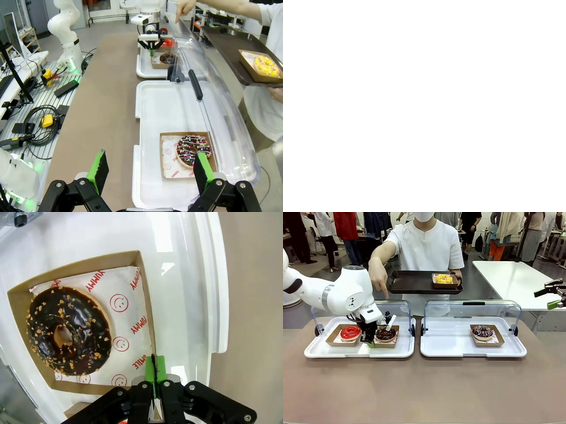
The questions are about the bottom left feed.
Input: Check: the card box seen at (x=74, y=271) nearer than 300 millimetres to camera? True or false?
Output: true
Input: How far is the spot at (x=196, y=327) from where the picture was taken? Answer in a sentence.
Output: In this image, the depth of the spot at (x=196, y=327) is roughly 151 millimetres.
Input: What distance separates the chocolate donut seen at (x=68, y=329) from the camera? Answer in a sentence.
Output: Looking through the camera, the chocolate donut seen at (x=68, y=329) is about 133 millimetres away.
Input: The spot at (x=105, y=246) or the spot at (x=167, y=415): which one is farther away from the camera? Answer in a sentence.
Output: Between the spot at (x=105, y=246) and the spot at (x=167, y=415), the one lying at greater depth is the spot at (x=105, y=246).
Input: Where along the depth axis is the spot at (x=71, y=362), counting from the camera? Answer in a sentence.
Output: In this image, the depth of the spot at (x=71, y=362) is roughly 139 millimetres.
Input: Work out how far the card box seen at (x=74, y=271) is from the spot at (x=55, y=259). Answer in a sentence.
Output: The Euclidean distance from the card box seen at (x=74, y=271) to the spot at (x=55, y=259) measures 29 millimetres.
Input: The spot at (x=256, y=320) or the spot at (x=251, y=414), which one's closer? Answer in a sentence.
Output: Depth-wise, of the spot at (x=251, y=414) and the spot at (x=256, y=320), the nearer is the spot at (x=251, y=414).
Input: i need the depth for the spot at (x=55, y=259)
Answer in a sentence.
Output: Measured from the camera, the spot at (x=55, y=259) is 133 millimetres away.
